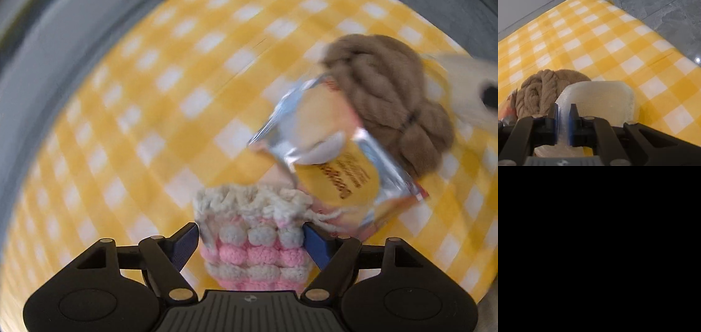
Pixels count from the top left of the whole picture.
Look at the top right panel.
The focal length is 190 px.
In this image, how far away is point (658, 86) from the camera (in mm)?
247

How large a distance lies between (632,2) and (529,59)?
974mm

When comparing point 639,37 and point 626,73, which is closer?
point 626,73

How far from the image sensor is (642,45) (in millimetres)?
302

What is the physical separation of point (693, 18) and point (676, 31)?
0.14 metres

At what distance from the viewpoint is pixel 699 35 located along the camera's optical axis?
0.82 metres

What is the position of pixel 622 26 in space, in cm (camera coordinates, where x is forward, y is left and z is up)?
(34.9, -4.5, 10.3)

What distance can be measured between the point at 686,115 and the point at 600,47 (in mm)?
183

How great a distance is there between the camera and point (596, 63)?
310 millimetres

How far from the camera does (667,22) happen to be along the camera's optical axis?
3.102ft

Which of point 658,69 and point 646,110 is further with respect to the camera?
point 658,69

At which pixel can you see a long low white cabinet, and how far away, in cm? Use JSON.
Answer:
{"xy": [504, 1], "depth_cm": 136.0}

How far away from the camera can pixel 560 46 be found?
36.4 centimetres

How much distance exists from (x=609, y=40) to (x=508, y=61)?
0.755ft

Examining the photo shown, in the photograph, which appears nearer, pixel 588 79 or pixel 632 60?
pixel 588 79

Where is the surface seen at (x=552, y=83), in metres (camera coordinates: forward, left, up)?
(0.241, 0.060, -0.001)

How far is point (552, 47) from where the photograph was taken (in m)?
0.37

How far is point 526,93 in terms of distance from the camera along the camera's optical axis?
0.24 m

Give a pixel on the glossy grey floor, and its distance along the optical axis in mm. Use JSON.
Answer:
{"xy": [697, 3], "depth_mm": 956}
